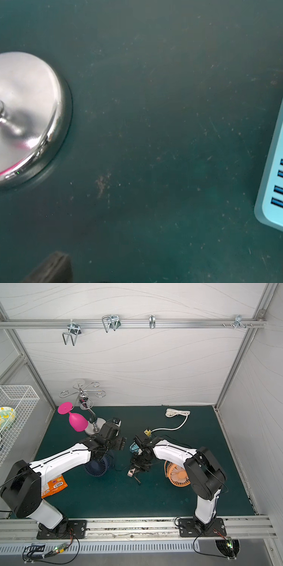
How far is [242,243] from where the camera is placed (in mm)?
209

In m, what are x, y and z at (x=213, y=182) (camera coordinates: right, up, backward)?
(0.068, -0.035, -0.229)

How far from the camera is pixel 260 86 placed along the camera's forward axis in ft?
0.80

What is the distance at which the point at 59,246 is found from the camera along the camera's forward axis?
24.9cm

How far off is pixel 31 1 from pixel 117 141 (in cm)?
23.5

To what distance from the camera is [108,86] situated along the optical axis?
0.942ft

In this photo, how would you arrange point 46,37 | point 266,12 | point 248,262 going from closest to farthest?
point 248,262 → point 266,12 → point 46,37

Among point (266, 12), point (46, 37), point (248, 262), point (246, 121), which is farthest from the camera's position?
point (46, 37)

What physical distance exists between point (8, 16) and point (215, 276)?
0.38 meters

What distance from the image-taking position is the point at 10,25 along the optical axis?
0.35m

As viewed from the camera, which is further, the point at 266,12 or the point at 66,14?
the point at 66,14

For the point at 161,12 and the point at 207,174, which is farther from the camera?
the point at 161,12

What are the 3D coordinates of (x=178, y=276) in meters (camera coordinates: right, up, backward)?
(0.033, -0.107, -0.216)

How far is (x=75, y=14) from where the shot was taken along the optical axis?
33.3cm

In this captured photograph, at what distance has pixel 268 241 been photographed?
20.4 centimetres

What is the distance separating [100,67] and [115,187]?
0.431 feet

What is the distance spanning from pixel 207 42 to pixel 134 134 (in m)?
0.13

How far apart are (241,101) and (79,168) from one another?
175 millimetres

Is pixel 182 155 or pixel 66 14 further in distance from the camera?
pixel 66 14

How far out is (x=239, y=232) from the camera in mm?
212

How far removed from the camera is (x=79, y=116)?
0.933 ft

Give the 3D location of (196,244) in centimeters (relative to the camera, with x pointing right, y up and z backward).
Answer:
(5.0, -8.4, -21.8)

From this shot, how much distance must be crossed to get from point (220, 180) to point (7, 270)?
0.21m
